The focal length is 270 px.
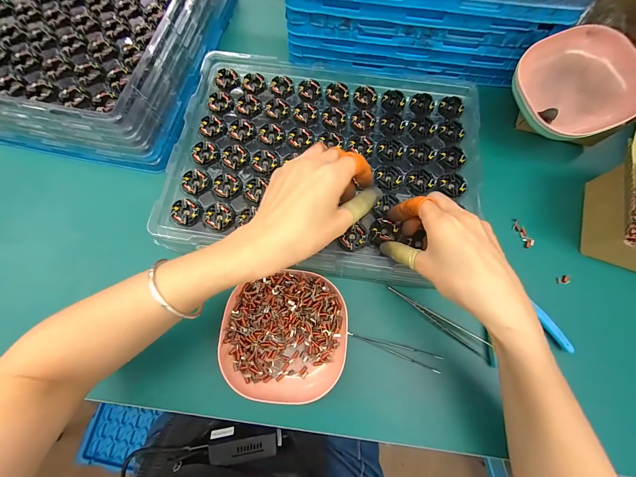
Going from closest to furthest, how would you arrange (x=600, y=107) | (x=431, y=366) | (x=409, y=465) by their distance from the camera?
(x=431, y=366), (x=600, y=107), (x=409, y=465)

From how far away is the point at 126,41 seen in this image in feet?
1.15

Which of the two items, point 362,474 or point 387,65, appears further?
point 387,65

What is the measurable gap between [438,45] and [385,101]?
12.2 centimetres

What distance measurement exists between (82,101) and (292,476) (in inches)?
19.26

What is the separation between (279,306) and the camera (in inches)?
12.31

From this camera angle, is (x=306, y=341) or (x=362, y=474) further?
(x=362, y=474)

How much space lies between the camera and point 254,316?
1.003 ft

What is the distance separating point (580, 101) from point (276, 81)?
401 mm

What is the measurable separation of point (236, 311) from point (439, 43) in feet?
1.49

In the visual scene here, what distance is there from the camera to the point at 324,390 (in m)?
0.28

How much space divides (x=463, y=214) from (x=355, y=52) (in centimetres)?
32.0

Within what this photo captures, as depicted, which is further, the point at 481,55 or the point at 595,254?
the point at 481,55

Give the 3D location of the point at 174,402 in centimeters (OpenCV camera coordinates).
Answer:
(-19.6, 22.5, 37.6)

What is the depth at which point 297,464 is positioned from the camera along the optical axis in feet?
1.03

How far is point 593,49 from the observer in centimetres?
34.9

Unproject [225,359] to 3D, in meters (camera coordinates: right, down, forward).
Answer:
(-0.099, 0.129, 0.292)

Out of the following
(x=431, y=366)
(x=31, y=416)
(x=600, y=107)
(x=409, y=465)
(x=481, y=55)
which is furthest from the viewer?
(x=409, y=465)

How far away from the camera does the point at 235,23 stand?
0.49m

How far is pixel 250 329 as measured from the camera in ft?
1.00

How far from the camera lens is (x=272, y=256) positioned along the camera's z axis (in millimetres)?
208

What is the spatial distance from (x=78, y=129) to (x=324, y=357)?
0.39m

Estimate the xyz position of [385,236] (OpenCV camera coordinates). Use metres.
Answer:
(0.073, -0.002, 0.297)
